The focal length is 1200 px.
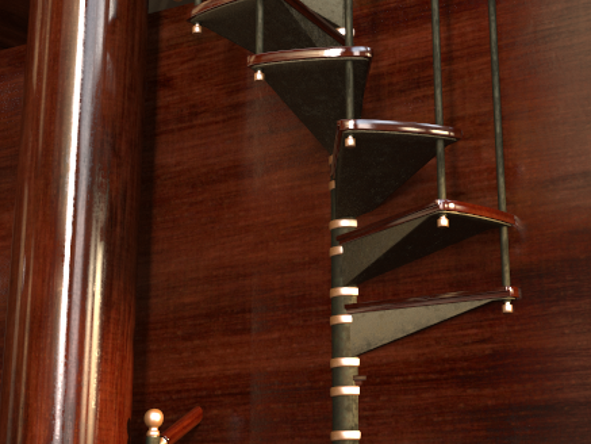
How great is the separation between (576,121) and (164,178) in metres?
1.18

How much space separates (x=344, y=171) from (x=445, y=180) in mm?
262

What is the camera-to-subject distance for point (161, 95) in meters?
3.37

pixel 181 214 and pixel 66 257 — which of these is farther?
pixel 181 214

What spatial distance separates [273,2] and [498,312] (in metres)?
0.87

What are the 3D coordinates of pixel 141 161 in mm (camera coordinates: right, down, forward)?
(-398, -159, 3160)

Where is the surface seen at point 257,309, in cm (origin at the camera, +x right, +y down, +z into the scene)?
(-9, 22, 306)

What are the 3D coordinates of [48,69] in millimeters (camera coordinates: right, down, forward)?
(-623, -386, 3074)

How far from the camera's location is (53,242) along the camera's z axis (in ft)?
9.72

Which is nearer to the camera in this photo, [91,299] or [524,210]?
[524,210]

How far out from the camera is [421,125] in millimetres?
2594

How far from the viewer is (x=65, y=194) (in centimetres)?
299

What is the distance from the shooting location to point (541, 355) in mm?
2630

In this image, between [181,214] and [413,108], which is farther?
[181,214]

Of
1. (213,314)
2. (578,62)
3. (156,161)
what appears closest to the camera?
(578,62)

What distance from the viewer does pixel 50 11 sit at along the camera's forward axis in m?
3.11

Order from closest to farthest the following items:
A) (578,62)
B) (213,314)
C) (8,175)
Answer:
(578,62)
(213,314)
(8,175)

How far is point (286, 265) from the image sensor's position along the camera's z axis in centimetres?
304

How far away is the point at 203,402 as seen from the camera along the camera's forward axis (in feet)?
10.2

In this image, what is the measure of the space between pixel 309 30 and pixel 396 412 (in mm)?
913

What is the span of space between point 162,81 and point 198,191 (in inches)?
14.1

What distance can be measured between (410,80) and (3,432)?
1.27m

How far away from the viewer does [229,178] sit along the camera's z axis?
319 cm
